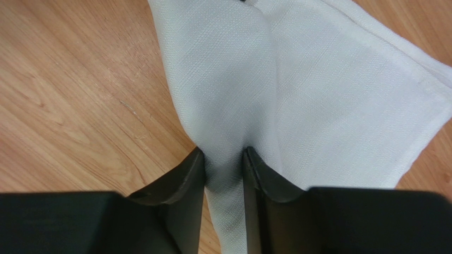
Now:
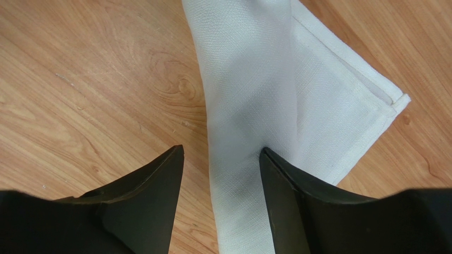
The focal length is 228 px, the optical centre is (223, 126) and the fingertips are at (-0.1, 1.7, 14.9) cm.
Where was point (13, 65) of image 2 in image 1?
[80, 88]
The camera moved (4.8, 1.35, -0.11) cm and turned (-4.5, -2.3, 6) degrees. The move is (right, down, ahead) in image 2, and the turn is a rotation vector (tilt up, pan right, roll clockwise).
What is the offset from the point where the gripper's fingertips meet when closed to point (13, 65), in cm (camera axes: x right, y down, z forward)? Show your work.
Same point in image 1: (80, 88)
Lens distortion: small
With the camera's turn undone = (80, 88) rotated by (4.5, 2.3, -6) degrees = (87, 85)
Shift in x = 87 - 13 = 74 px
Pixels from centre = 87 - 223 = -136 px
Depth = (focal length * move right - pixels from centre * move ahead) / shift = (228 * 4.8 - (-136) * (-0.11)) / 74 = (1094.4 - 14.96) / 74 = 1079.44 / 74 = 14.6 cm
Right of the camera = (x - centre x) * depth / focal length = (13 - 223) * 14.6 / 228 = -13.4 cm
Down from the camera = (y - centre y) * depth / focal length = (65 - 126) * 14.6 / 228 = -3.9 cm
Offset = (right, down, depth) - fingertips = (-13.4, -3.9, 14.6) - (-0.1, 1.7, 14.9) = (-13.3, -5.6, -0.3) cm
Is that point where the fingertips would close? no
